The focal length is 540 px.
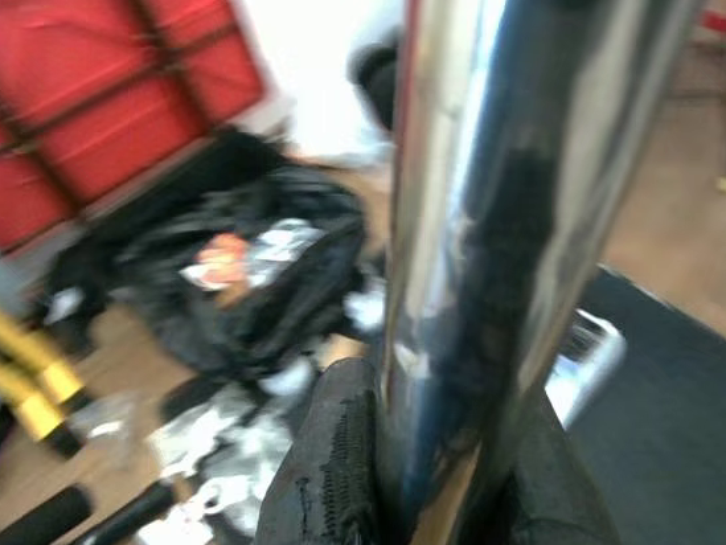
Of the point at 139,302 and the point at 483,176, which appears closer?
the point at 483,176

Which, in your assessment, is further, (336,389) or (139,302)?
(139,302)

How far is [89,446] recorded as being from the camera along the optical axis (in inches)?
43.24

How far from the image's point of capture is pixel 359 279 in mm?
1125

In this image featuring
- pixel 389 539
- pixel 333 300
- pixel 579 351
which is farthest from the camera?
pixel 333 300

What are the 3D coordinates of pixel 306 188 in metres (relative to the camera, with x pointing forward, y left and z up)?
(1.129, 0.118, 0.176)

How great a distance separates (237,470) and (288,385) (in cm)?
17.4

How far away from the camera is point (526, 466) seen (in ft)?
0.219

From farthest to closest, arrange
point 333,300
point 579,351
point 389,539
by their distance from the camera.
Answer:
point 333,300, point 579,351, point 389,539

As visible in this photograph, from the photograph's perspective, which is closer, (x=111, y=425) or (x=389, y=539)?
(x=389, y=539)

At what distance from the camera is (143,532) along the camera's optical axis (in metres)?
0.941

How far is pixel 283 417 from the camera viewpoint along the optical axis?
1.018 meters

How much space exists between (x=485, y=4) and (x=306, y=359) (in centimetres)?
103.8

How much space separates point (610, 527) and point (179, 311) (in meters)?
0.992

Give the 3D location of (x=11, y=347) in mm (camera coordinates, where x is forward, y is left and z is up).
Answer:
(1133, 726, -155)

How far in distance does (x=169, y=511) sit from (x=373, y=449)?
103.0cm

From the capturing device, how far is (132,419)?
1104mm

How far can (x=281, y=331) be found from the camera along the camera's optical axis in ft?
3.358

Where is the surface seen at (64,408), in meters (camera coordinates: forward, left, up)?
(1.129, 0.618, -0.281)

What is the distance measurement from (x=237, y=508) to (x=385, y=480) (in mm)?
951

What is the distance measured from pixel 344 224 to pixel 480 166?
40.18 inches

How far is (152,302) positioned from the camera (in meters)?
1.001

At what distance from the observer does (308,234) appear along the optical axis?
1.149 metres
